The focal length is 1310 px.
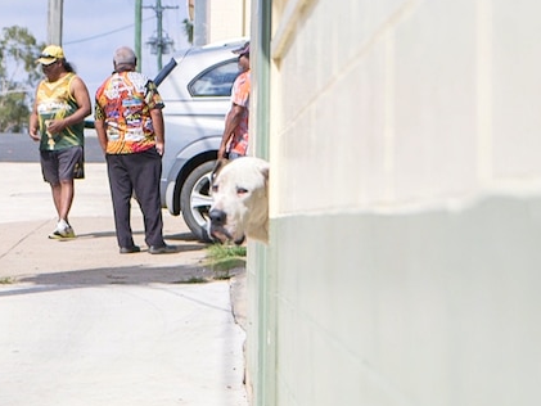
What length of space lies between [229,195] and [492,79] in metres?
4.12

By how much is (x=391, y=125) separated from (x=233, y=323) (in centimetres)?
618

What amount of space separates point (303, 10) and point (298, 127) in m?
0.29

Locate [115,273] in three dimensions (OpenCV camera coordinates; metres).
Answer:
(-1.21, 0.54, 10.11)

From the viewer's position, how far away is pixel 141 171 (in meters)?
11.2

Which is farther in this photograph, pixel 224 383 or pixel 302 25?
pixel 224 383

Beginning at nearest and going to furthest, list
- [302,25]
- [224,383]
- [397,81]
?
[397,81]
[302,25]
[224,383]

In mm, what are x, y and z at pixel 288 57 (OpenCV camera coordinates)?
(49, -406, 3665)

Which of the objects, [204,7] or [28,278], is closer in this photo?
[28,278]

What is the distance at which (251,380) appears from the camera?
17.6ft

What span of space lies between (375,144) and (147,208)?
9434mm

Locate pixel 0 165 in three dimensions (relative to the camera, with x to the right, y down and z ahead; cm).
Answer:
(-478, -68, 2290)

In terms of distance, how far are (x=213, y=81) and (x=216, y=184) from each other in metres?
6.45

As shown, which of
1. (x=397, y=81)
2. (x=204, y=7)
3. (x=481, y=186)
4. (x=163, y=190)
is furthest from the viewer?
(x=204, y=7)

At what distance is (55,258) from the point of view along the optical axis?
36.4 feet

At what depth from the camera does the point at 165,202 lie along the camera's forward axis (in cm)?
1170

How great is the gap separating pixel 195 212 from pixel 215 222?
6.30 meters

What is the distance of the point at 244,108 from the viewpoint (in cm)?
916

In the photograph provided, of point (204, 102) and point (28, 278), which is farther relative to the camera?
point (204, 102)

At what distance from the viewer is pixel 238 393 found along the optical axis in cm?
591

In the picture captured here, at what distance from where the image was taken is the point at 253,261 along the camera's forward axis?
528cm

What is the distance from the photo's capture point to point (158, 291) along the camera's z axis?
29.9ft

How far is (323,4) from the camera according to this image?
2.56 metres
